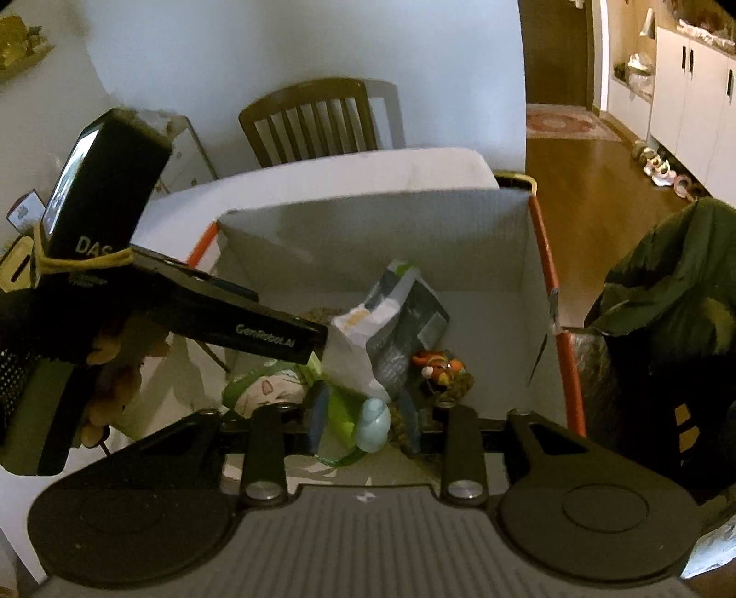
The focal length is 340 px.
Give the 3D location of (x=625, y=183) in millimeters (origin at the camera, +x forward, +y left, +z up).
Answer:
(1465, -1504, 716)

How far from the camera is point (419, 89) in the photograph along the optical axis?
3.299 feet

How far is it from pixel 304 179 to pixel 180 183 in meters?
0.882

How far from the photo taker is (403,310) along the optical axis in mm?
262

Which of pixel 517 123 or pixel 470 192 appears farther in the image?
pixel 517 123

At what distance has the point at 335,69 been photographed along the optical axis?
972 millimetres

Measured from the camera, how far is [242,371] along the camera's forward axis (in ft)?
1.028

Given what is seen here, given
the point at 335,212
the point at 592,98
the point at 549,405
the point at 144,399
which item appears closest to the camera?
the point at 549,405

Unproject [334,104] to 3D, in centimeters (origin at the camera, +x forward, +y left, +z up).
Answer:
(99.9, 9.9, 67.3)

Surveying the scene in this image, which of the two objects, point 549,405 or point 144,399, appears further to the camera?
point 144,399

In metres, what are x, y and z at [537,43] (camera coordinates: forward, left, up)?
(1.760, -1.288, 1.970)

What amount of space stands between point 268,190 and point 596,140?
7.812 ft

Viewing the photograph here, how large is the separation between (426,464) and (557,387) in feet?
0.373

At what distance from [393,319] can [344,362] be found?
48 mm

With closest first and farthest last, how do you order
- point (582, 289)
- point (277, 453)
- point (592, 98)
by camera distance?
point (277, 453)
point (582, 289)
point (592, 98)

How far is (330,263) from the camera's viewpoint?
31.6 cm

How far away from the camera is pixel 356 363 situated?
23.4 cm

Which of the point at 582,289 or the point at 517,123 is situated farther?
the point at 582,289

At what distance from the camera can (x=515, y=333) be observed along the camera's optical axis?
0.270 m

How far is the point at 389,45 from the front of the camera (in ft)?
2.909

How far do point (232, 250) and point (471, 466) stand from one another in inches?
12.40

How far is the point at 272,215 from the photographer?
285 mm

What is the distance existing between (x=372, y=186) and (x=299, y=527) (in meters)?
0.464
